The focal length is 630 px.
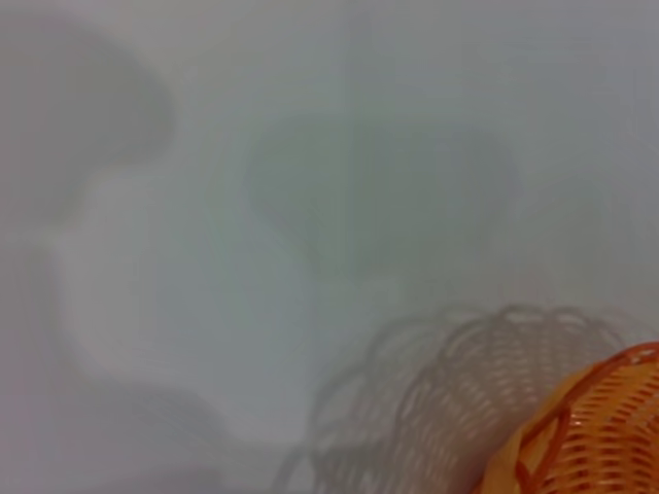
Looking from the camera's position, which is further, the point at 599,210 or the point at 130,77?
the point at 599,210

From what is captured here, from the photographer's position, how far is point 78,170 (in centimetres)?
15.1

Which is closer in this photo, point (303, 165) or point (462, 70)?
point (303, 165)

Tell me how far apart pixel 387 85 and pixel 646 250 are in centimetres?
16.5

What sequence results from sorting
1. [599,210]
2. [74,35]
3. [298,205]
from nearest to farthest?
1. [74,35]
2. [298,205]
3. [599,210]

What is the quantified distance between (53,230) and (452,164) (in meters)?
0.14

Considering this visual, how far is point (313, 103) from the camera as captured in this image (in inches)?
7.52

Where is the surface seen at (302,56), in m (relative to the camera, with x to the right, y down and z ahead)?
(-0.006, -0.059, 0.190)

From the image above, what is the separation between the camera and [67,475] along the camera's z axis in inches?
5.54

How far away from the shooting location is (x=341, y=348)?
0.19 meters

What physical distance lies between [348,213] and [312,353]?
0.147 ft

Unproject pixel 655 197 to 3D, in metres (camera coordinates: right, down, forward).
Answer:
(0.161, -0.026, 0.307)

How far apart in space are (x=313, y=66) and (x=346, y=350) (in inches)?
3.43

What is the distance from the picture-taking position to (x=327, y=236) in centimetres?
18.9

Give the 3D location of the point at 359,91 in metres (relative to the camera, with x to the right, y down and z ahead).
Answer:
(0.012, -0.051, 0.203)

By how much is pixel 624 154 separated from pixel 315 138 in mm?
176

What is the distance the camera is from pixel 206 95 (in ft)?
0.56

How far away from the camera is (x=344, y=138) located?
0.20 m

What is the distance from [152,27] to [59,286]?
2.79 inches

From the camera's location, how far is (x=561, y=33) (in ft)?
0.90

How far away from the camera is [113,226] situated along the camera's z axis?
0.505 feet

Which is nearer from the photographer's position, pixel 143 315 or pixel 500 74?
pixel 143 315

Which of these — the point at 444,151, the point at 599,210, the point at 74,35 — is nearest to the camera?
the point at 74,35
